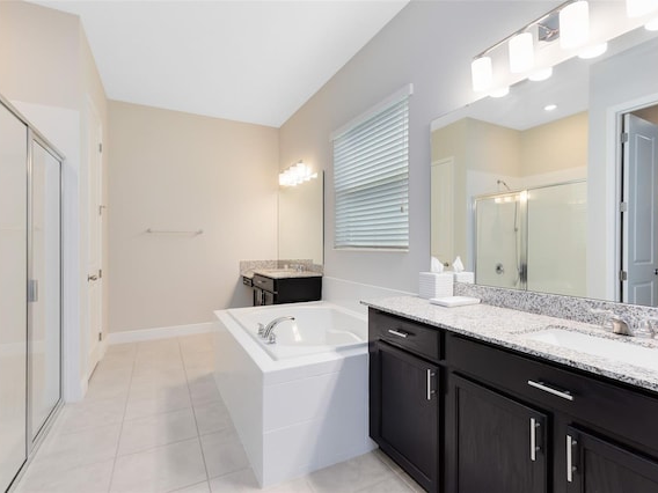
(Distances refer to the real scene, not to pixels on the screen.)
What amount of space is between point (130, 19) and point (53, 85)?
714 millimetres

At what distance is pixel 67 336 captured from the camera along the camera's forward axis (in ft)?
8.01

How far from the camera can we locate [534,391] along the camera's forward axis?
1.01 meters

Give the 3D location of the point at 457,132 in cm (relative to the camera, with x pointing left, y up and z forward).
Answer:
(-74, 66, 193)

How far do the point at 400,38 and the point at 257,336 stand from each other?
2.25 m

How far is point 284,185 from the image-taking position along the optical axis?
442 cm

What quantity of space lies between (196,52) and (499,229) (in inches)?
109

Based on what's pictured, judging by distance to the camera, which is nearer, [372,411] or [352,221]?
[372,411]

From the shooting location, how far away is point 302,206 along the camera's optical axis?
392 cm

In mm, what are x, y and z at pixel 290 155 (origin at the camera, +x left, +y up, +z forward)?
(483, 1144, 4266)

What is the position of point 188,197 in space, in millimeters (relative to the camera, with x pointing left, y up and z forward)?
(1711, 600, 4159)

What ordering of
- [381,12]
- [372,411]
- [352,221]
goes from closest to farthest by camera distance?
[372,411]
[381,12]
[352,221]

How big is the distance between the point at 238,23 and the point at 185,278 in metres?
2.84

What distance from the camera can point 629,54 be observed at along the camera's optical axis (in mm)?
1229

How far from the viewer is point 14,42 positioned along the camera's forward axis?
2.31 metres

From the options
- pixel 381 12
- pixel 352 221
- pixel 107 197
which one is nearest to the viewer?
pixel 381 12

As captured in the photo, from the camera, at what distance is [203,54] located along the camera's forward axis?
2887 mm

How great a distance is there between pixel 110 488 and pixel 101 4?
9.49 feet

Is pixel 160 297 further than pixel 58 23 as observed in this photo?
Yes

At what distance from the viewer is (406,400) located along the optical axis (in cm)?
154

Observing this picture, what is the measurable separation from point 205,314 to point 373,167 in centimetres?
287

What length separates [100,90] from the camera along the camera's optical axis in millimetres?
3334

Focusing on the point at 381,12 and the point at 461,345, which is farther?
the point at 381,12
